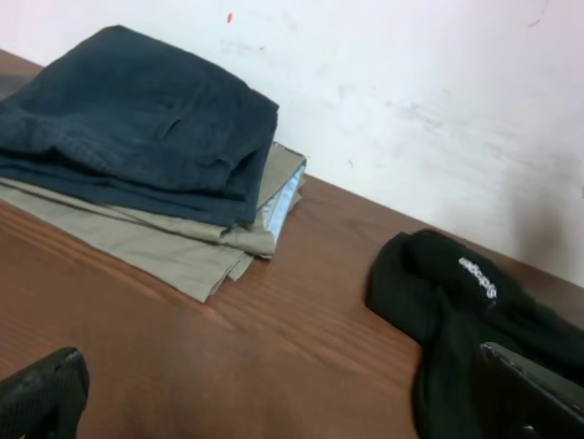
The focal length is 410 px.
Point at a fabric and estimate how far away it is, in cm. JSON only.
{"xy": [134, 129], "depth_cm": 41.7}
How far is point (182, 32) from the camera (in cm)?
55.5
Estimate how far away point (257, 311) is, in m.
0.347
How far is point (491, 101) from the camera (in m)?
0.521
